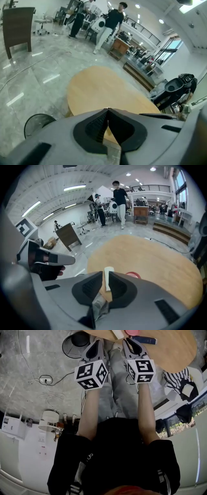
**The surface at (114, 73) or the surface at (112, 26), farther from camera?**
The surface at (112, 26)

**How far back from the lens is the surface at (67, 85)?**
71.4 centimeters

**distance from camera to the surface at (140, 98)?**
49.0 centimeters

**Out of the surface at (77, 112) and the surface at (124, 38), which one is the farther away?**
The surface at (124, 38)

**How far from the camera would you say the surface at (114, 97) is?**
35.2 centimeters

